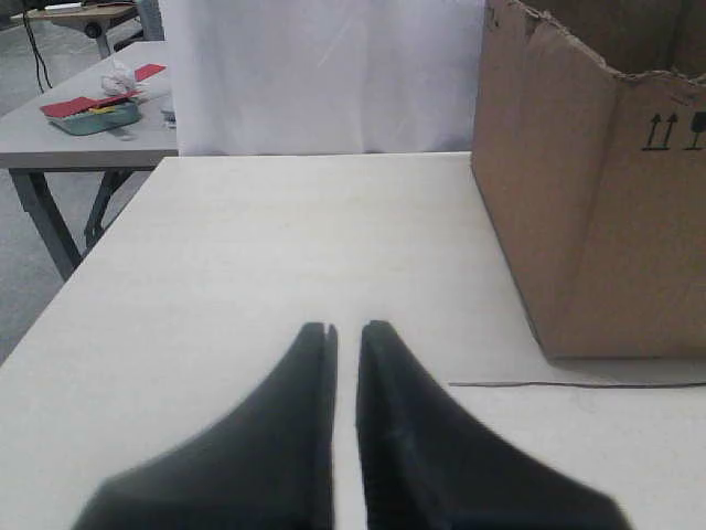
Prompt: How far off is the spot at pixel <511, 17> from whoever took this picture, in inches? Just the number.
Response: 16.3

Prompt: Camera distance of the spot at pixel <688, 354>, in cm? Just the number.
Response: 34.7

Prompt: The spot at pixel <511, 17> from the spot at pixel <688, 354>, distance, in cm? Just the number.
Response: 26.7

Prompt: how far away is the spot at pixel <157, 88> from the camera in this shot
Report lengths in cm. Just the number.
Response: 106.0

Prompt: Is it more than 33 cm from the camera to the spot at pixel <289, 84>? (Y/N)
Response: Y

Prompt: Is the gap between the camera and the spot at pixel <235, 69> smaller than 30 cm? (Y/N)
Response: N

